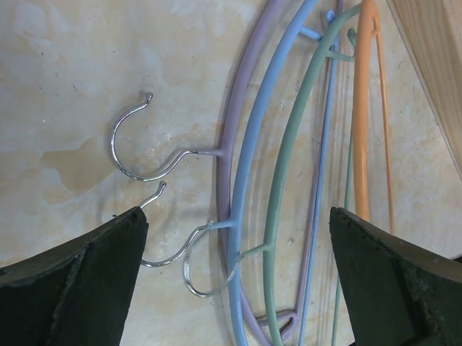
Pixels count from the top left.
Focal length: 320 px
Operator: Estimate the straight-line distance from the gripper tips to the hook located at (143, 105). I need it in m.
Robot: 0.098 meters
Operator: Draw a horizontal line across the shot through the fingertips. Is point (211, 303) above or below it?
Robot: below
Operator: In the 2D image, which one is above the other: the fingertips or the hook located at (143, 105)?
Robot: the hook located at (143, 105)
